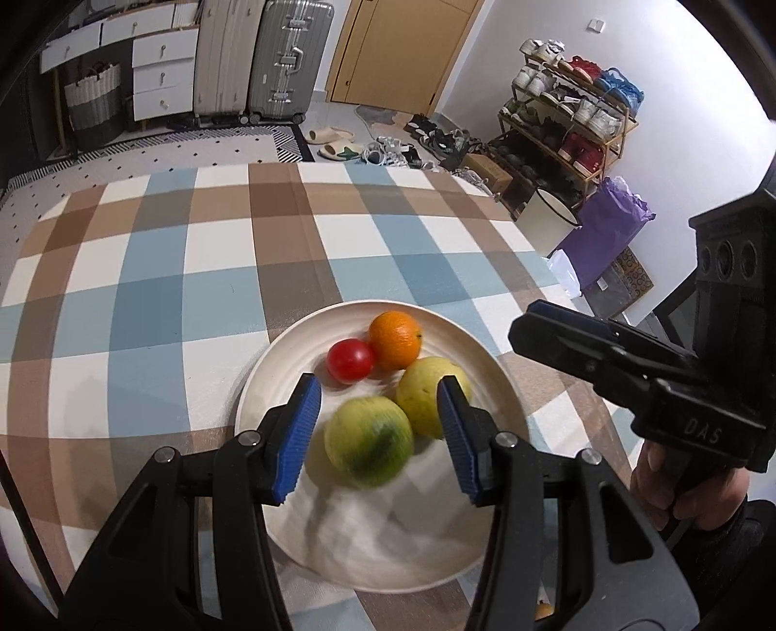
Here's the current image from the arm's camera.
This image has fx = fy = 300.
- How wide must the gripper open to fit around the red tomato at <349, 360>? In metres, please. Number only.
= 0.031
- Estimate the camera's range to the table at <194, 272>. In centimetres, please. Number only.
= 21.2
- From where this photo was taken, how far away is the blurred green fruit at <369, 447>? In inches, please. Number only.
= 5.3
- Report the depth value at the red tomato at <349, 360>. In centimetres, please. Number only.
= 17.7
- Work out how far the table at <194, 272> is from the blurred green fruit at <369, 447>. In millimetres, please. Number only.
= 193
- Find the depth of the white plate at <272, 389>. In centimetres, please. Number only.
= 16.9
